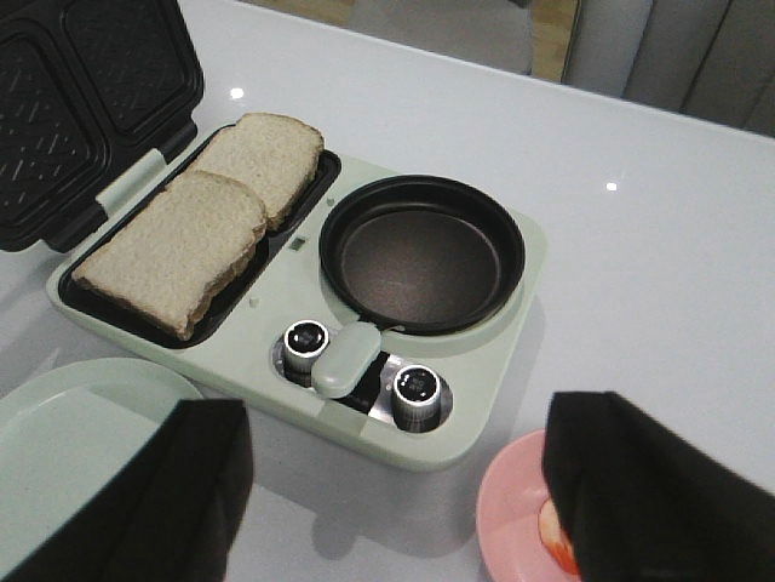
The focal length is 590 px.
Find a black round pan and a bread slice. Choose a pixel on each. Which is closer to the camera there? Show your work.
Black round pan: at (424, 254), depth: about 49.9 cm
Bread slice: at (165, 266), depth: about 45.2 cm
Depths: 45.2 < 49.9
Closer: bread slice
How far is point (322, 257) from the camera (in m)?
0.464
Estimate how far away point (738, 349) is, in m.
0.517
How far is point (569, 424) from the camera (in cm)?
9.8
